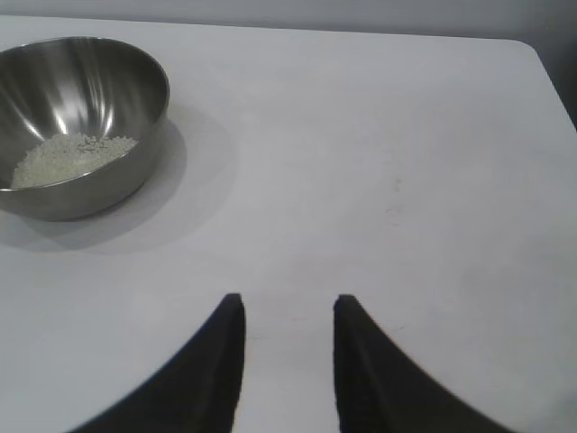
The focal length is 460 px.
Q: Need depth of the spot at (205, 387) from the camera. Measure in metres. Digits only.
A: 0.077
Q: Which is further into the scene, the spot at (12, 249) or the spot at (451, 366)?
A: spot at (12, 249)
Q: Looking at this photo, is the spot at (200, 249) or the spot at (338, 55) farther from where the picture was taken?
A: spot at (338, 55)
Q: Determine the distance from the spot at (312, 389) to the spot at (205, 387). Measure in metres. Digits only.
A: 0.264
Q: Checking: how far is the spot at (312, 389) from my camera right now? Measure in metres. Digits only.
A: 0.321
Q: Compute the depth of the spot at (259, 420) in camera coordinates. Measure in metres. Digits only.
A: 0.308
